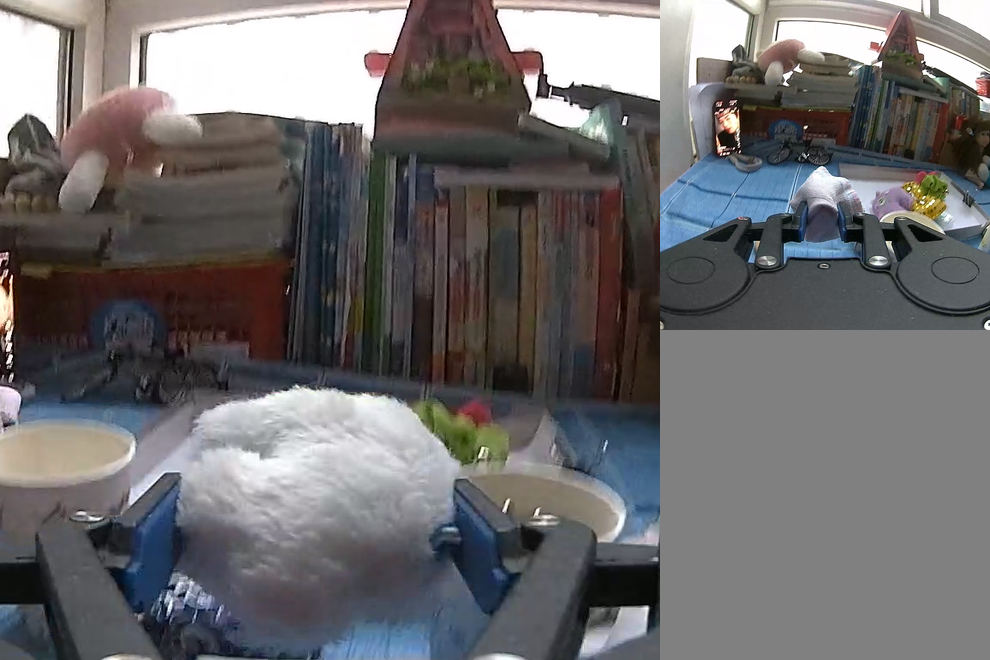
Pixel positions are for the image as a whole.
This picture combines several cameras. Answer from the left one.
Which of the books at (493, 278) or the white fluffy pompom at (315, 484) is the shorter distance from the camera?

white fluffy pompom

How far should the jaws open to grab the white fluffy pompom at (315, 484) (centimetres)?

5.0

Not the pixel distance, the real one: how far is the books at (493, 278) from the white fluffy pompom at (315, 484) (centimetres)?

60.8

